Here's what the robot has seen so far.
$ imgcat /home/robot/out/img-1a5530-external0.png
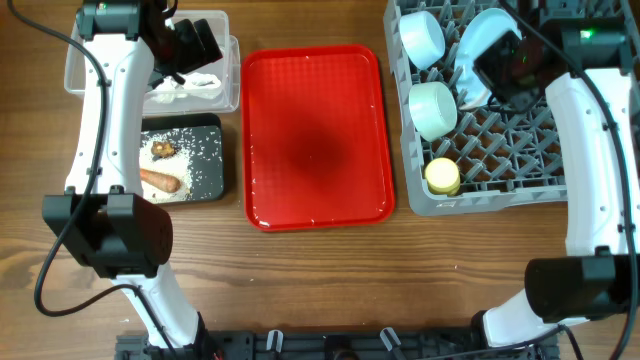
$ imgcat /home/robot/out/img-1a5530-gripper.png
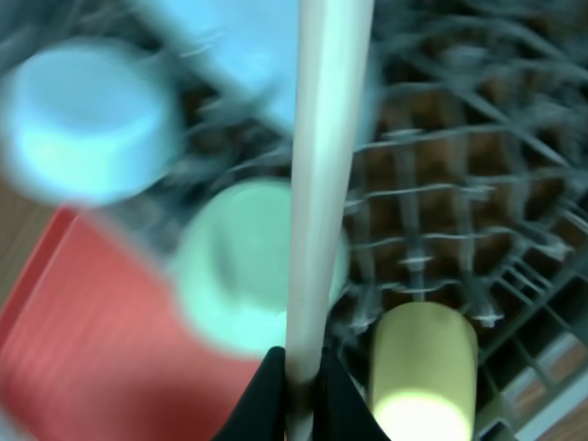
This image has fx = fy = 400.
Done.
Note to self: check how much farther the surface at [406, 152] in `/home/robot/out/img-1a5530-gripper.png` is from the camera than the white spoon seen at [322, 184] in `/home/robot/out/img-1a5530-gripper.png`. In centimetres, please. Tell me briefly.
Looks like 25.0 centimetres.
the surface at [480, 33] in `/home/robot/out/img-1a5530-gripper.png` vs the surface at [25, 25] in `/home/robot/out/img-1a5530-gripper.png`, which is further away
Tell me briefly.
Probably the surface at [25, 25] in `/home/robot/out/img-1a5530-gripper.png`.
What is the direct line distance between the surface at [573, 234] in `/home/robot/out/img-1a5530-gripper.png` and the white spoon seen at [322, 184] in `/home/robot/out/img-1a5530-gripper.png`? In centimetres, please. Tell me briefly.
Around 30.3 centimetres, point to point.
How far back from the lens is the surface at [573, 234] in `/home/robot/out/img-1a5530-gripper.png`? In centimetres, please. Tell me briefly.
Close to 28.5 centimetres.
